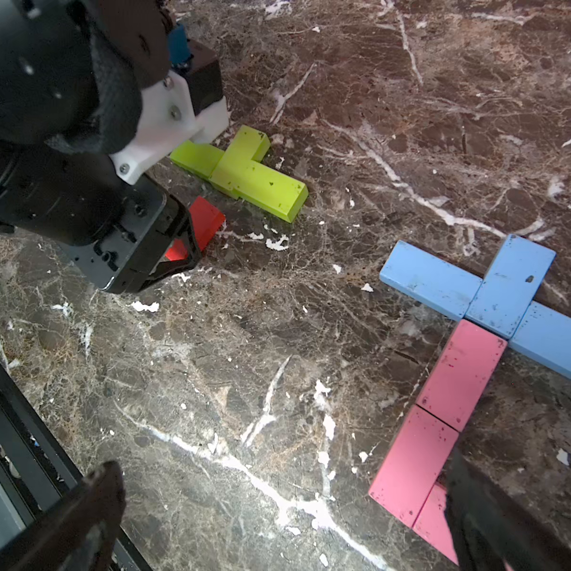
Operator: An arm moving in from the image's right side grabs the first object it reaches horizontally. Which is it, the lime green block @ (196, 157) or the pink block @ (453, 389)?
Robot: The pink block
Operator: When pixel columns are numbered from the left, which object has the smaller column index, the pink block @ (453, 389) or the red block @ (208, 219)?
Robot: The red block
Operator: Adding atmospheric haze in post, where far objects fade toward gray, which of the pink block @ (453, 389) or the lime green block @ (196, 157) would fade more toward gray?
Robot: The lime green block
